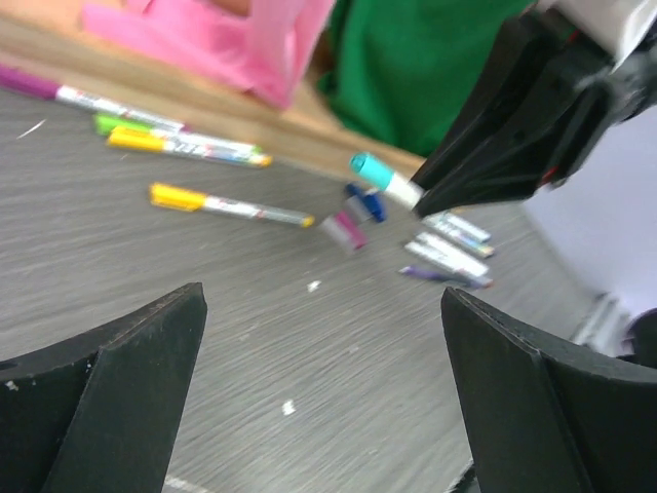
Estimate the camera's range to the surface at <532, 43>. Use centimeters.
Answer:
20.7
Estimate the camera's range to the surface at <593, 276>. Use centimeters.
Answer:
70.4
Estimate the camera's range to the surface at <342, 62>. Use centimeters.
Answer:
47.3
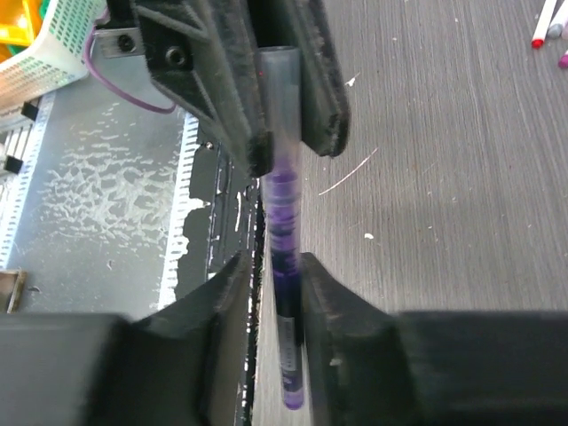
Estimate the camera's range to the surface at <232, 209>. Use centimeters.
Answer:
42.5
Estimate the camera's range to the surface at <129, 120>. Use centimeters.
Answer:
55.7
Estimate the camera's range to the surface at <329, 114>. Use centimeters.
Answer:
7.7
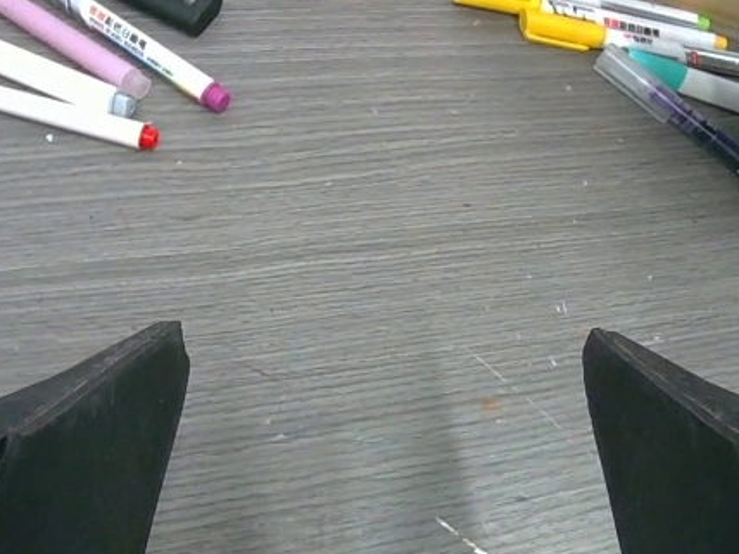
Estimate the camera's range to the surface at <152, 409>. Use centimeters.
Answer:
13.0
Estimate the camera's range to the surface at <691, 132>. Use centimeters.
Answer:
30.6
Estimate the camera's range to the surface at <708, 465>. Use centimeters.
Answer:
9.1
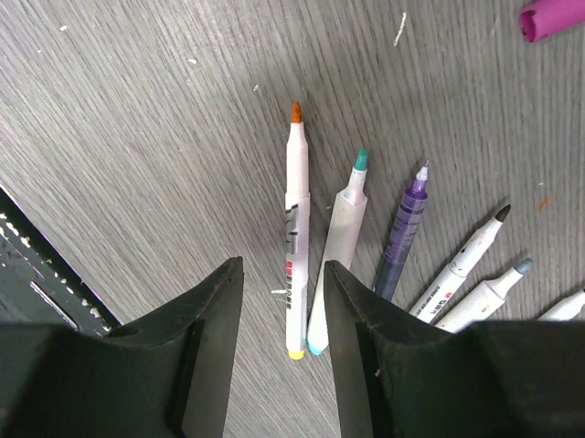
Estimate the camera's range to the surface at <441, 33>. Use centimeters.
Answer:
11.5
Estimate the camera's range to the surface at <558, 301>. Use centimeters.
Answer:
17.4
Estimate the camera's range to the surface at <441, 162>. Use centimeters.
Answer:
13.9
